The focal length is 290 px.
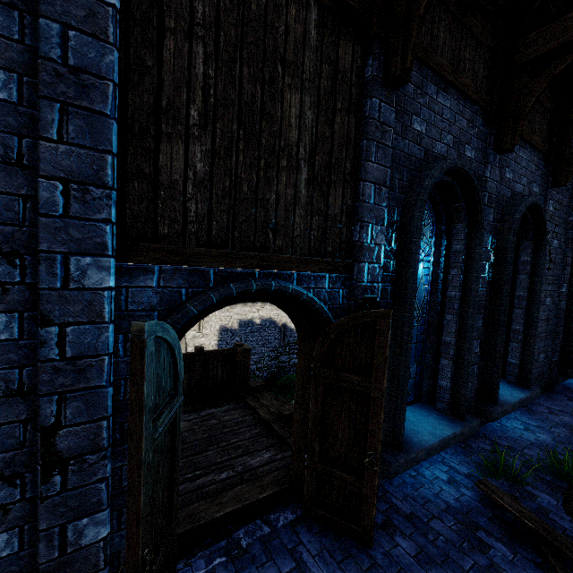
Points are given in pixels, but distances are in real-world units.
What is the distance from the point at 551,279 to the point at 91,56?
9996 millimetres

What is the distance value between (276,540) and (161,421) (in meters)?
2.30

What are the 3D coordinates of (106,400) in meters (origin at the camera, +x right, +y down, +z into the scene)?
(-1.35, 0.86, 2.15)

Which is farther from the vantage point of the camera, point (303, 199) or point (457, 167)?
point (457, 167)

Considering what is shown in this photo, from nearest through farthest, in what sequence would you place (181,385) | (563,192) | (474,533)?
(181,385) → (474,533) → (563,192)

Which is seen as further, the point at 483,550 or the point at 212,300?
the point at 483,550

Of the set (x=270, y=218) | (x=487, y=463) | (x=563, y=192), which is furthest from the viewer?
(x=563, y=192)

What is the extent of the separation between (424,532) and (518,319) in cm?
532

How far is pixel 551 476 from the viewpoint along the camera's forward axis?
4523 mm

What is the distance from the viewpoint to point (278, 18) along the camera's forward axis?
2779 mm

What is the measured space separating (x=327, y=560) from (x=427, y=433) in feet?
7.61

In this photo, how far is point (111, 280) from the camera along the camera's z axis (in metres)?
2.11

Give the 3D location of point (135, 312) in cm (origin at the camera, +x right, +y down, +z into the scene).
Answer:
(-124, 22, 235)

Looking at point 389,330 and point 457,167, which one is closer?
point 389,330

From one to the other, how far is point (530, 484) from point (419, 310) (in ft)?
9.53

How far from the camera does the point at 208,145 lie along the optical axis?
99.3 inches

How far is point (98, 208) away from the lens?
2.02 metres

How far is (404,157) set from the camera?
12.7 feet

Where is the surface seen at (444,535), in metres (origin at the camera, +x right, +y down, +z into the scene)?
(1.87, 2.95, 3.39)

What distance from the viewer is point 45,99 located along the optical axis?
1817 millimetres

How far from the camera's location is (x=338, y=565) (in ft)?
9.78

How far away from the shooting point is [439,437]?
172 inches

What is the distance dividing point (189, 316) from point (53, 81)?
1.82 m
